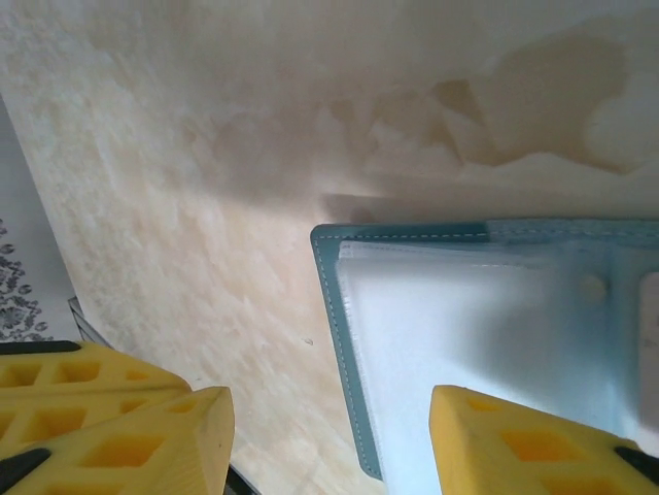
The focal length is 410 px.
Measured left/right from the fingertips, the white credit card at (649, 315) sits 0.067 m right.
Measured left/right from the fingertips, the card holder at (598, 258) sits 0.058 m right.
The axial distance from the jaws to the card holder at (598, 258) is 0.009 m.
In the end effector frame, the vertical misalignment between the approach axis and the card holder at (598, 258) is 0.033 m up.
